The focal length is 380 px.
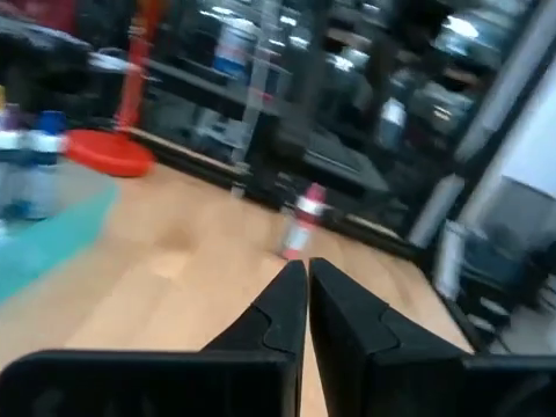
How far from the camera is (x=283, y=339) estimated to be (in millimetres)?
62

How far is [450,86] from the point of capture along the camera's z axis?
0.434 m

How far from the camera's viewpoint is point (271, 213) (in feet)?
2.477

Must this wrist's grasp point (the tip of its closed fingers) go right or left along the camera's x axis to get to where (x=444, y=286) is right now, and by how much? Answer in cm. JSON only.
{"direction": "right", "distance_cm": 30.7}

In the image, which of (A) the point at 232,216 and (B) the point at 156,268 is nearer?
(B) the point at 156,268

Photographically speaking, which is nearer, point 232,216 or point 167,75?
point 232,216

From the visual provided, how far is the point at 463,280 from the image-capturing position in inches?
32.37

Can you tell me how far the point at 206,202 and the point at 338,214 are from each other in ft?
0.915

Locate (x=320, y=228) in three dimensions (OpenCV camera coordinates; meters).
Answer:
(0.087, 0.043, 0.790)

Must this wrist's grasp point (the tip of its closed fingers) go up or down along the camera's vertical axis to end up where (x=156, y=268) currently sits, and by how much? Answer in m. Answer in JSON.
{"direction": "down", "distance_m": 0.047}

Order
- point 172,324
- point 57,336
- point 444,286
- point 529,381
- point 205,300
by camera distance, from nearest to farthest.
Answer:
point 529,381, point 57,336, point 172,324, point 205,300, point 444,286

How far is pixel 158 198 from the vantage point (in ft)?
1.950

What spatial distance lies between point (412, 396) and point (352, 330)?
2.5cm

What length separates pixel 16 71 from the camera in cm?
262.3

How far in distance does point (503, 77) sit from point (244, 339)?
77.1cm

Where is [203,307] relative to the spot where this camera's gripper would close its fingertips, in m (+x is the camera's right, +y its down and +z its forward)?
(-0.085, 0.084, 0.280)

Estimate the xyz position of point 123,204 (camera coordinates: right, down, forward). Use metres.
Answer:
(-0.221, -0.006, 0.527)

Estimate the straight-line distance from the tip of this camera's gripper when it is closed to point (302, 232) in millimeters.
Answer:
443

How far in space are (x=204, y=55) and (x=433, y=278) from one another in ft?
3.602

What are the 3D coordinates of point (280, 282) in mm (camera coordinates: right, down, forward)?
(1, 17, 89)

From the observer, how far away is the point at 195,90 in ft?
3.451

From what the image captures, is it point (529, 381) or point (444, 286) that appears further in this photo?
point (444, 286)

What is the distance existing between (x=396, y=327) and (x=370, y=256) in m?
0.719

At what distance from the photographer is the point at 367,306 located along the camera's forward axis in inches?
2.97

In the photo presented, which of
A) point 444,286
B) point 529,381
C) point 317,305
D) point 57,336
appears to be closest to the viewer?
point 529,381

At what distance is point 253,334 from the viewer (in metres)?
0.063
